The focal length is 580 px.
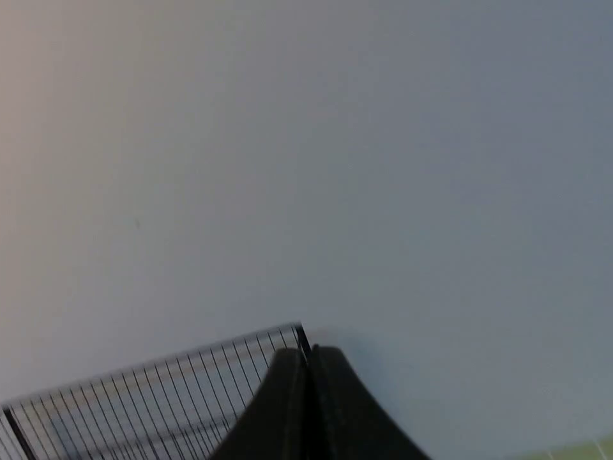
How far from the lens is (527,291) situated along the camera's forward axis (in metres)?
0.545

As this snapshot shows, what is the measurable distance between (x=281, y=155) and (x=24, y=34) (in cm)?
24.4

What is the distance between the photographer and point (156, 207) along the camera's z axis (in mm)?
553

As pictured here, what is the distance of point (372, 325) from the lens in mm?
567

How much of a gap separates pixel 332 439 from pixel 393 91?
45.2 centimetres

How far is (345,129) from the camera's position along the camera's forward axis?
20.35 inches

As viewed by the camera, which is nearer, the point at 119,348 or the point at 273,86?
the point at 273,86

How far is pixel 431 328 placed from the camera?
1.846 ft

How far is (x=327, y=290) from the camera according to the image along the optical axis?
563 millimetres

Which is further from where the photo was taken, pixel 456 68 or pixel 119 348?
pixel 119 348

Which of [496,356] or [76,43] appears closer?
[76,43]

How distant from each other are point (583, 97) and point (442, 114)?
11.4 centimetres

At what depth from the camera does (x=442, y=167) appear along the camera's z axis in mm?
520

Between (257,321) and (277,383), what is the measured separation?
1.590 ft

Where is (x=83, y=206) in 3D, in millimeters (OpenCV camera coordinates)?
(-215, -22, 554)

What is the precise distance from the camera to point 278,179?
0.537 meters

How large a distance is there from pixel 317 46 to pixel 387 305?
0.813ft

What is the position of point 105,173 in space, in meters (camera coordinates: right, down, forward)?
(-0.190, -0.053, 0.543)

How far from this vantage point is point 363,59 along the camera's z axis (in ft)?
1.626

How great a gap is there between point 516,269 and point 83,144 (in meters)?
0.417

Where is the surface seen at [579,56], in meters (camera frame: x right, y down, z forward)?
(0.221, -0.140, 0.482)
